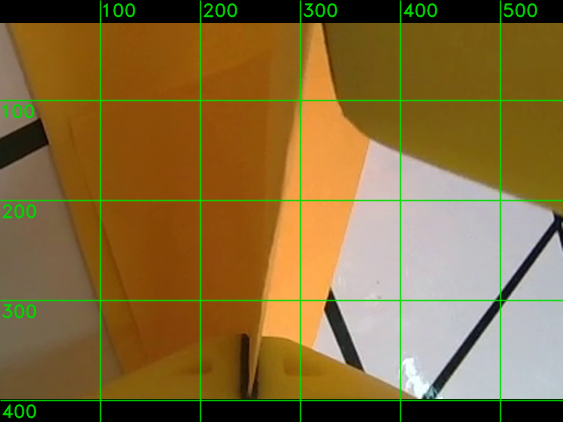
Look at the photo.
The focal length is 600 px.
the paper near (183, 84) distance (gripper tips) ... 48 millimetres.
